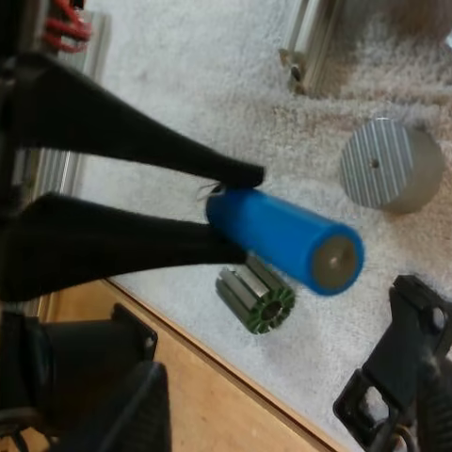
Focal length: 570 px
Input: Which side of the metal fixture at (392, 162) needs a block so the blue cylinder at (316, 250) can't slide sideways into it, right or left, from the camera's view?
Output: left
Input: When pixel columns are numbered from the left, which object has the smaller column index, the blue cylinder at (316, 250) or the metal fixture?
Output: the blue cylinder
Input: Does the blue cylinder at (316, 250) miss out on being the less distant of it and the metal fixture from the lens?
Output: no
